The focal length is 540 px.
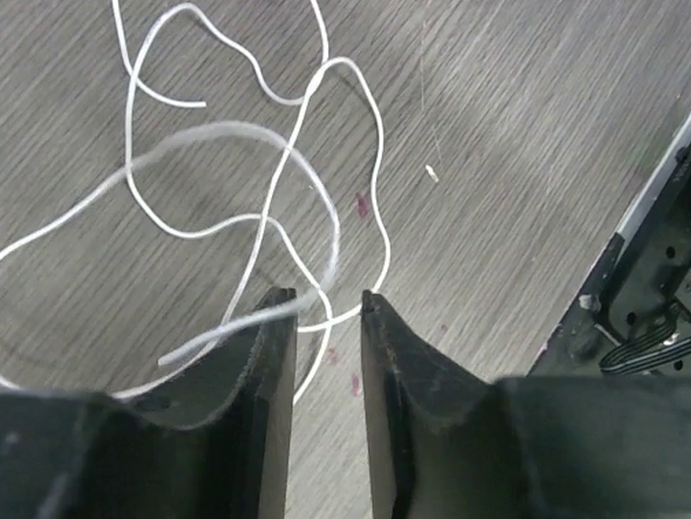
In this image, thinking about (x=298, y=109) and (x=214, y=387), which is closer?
(x=214, y=387)

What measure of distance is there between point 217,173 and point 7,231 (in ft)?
0.237

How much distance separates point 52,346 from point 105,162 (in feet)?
0.215

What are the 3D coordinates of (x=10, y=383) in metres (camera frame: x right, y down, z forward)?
(-0.112, 0.042, 0.179)

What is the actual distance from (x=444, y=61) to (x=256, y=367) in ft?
0.582

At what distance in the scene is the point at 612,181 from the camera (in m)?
0.261

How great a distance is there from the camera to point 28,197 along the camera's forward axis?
177mm

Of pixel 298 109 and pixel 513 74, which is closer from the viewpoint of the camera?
pixel 298 109

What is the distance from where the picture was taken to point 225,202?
20.0cm

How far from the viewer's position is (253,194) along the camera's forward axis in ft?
0.666

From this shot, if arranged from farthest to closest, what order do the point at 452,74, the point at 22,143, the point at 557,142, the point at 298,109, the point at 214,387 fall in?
the point at 557,142, the point at 452,74, the point at 298,109, the point at 22,143, the point at 214,387

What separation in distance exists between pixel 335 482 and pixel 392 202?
11.6 centimetres

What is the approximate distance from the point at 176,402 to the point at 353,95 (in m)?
0.166

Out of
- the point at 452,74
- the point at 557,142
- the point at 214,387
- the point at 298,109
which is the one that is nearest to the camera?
the point at 214,387

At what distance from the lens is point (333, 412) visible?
0.219m

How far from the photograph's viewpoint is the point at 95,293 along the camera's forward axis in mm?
186

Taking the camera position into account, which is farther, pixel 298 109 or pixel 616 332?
pixel 616 332

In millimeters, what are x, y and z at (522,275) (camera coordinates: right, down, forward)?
(81, 7, 246)

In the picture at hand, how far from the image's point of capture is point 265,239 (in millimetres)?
205

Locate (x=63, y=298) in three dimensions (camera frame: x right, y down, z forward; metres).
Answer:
(-0.096, 0.013, 0.183)

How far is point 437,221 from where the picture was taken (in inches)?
9.06

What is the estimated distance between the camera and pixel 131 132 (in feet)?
0.612

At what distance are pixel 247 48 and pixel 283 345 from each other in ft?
0.420
